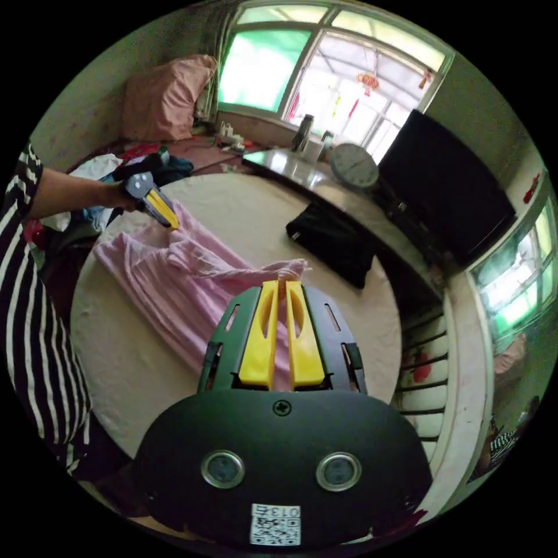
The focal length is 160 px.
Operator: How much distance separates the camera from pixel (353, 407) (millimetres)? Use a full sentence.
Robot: The distance from the camera to pixel (353, 407) is 43 millimetres.
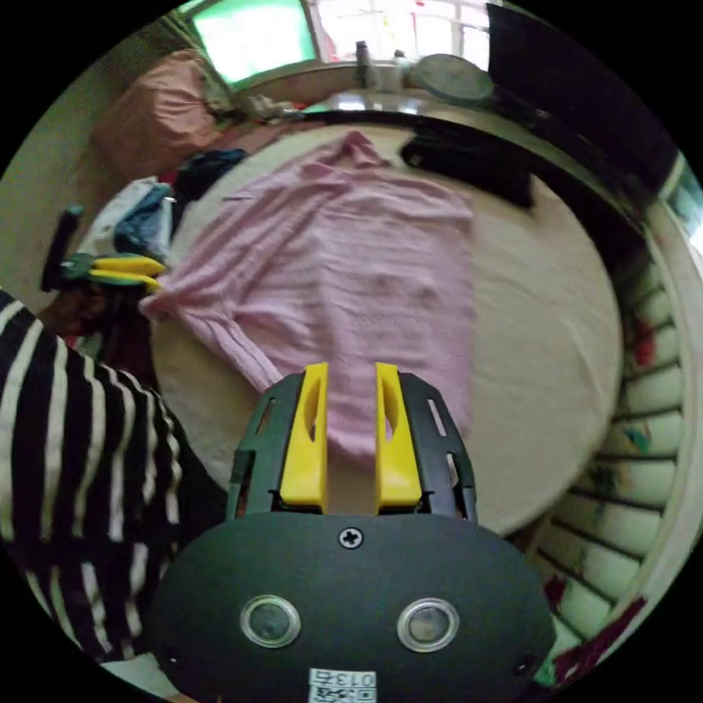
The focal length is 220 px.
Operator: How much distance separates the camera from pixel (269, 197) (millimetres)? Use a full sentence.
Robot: The distance from the camera to pixel (269, 197) is 347 millimetres.
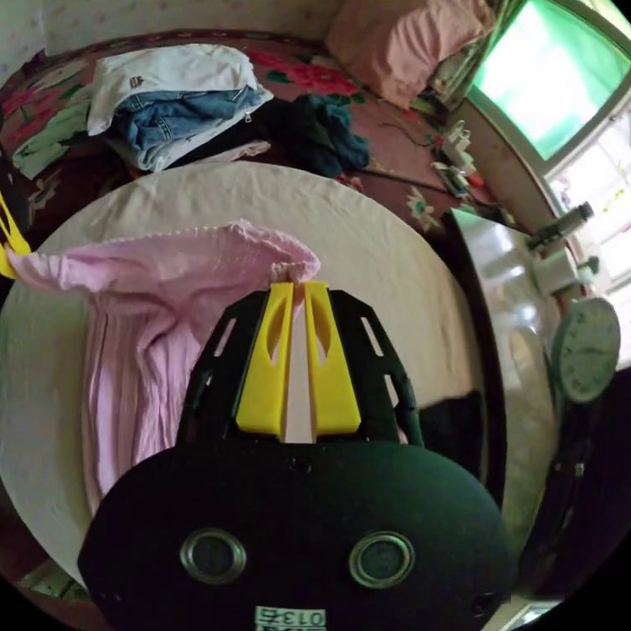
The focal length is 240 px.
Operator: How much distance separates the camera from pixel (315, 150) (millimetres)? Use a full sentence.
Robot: The distance from the camera to pixel (315, 150) is 468 millimetres.
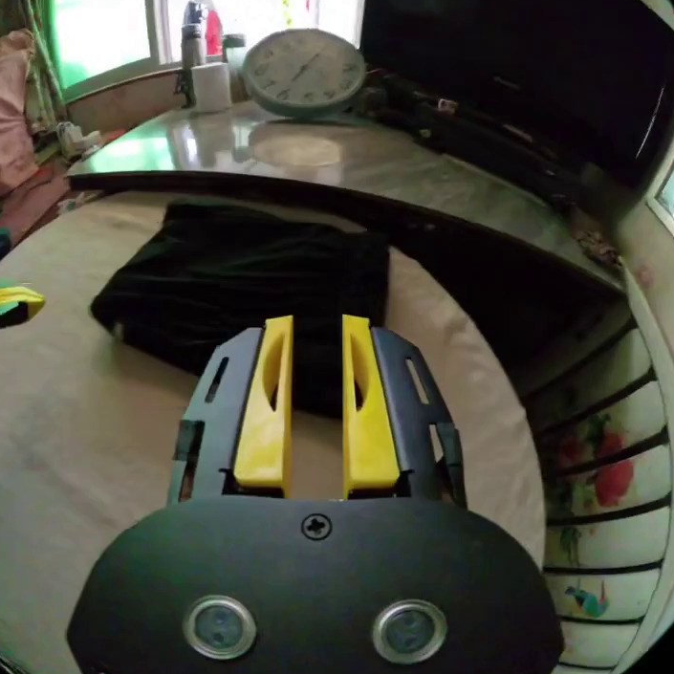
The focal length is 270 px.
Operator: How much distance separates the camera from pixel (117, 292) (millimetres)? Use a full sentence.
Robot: The distance from the camera to pixel (117, 292) is 214 millimetres.
